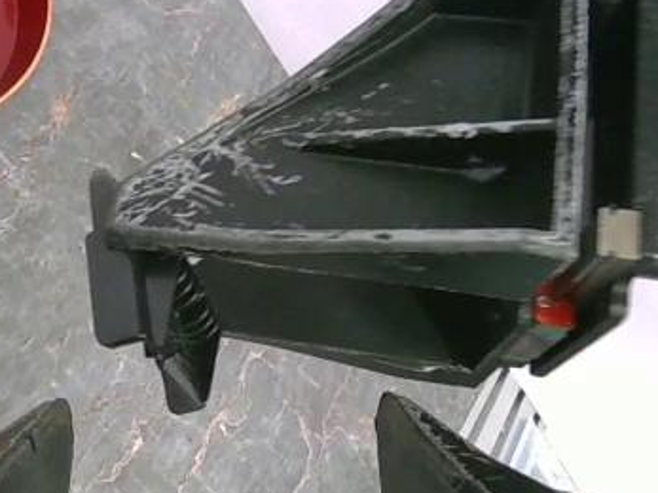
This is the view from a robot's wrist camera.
distance from camera to the spot at [399, 88]	15.1 cm
distance from camera to the spot at [554, 78]	14.1 cm
distance from camera to the spot at [456, 93]	15.1 cm
distance from camera to the spot at [71, 294]	39.8 cm
distance from camera to the spot at [600, 131]	15.3 cm
distance from camera to the spot at [118, 287]	14.0 cm
the spot at [327, 82] depth from viewpoint	15.0 cm
3D dist the spot at [600, 131] to the spot at [456, 93]	2.9 cm
